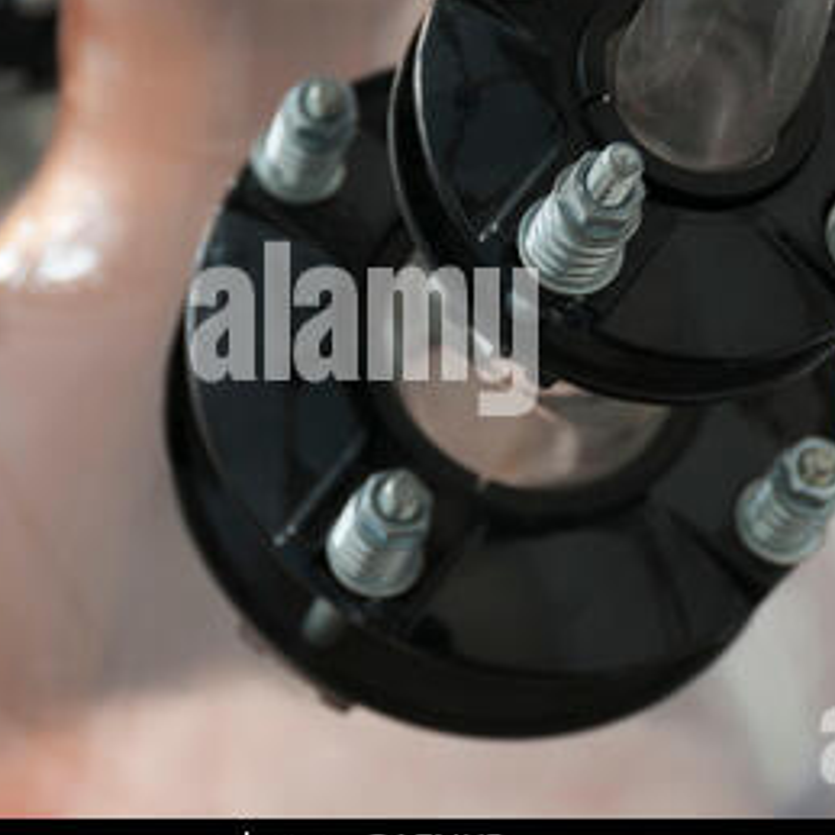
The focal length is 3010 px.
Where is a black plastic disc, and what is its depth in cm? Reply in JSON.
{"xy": [491, 549], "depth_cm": 59.4}
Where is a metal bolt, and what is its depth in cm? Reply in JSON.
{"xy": [585, 224], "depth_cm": 50.4}
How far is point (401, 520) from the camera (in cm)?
56.7
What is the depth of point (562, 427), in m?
0.597
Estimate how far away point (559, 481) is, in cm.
60.4
